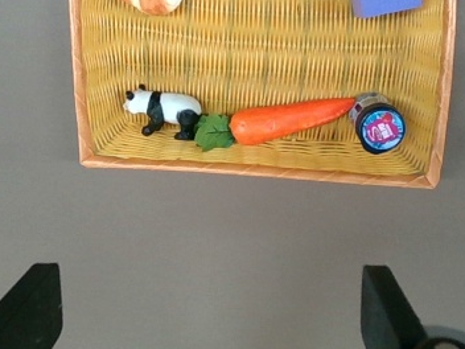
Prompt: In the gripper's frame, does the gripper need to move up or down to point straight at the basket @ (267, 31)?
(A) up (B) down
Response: A

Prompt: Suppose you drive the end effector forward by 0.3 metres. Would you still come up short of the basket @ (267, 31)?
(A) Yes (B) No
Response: A

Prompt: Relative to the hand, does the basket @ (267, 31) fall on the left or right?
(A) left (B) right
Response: B

